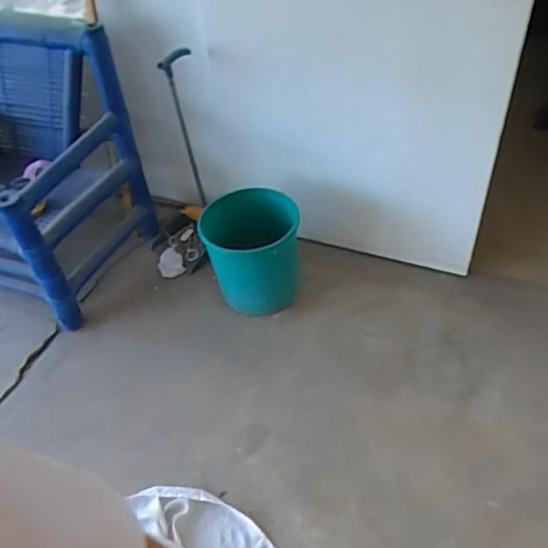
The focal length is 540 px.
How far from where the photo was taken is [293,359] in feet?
6.098

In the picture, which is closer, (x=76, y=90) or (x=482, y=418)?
(x=482, y=418)

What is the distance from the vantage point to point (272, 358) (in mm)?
1877

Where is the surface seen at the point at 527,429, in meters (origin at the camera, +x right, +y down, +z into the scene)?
(0.728, 0.447, 1.557)

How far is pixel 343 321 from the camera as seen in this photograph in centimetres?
194.3

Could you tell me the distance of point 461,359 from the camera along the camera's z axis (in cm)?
175.1

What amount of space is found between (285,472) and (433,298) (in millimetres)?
814

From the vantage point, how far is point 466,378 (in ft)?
5.570

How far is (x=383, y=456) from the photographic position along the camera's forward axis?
1564mm

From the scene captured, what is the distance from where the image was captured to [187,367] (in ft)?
6.415

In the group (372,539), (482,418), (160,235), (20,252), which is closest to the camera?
(372,539)

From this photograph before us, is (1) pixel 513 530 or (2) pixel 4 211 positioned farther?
(2) pixel 4 211

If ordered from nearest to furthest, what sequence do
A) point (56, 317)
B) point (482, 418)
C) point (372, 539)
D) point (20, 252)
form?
1. point (372, 539)
2. point (482, 418)
3. point (20, 252)
4. point (56, 317)

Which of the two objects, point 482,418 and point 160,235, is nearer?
point 482,418

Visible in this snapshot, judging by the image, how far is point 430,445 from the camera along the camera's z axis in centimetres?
159.1

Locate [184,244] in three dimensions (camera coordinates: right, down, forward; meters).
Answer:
(-0.380, -0.125, 2.294)

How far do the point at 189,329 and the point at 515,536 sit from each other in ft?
4.060

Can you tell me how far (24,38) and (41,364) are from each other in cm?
127.2

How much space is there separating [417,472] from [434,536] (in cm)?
17.6

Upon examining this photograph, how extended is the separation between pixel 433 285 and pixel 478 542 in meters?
0.893

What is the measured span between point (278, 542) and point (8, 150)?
2.007m

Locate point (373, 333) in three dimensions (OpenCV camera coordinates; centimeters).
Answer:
(34.7, 20.6, 188.4)

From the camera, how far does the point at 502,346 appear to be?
1.737 m
